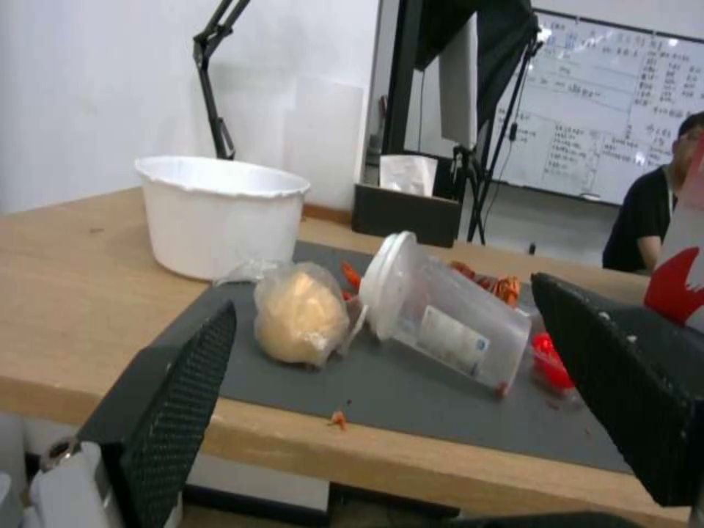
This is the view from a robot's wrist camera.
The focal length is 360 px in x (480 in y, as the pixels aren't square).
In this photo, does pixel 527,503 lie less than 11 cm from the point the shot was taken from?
nope
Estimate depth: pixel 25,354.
28.1 cm
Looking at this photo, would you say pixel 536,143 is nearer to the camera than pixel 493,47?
nope
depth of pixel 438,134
247.4 cm
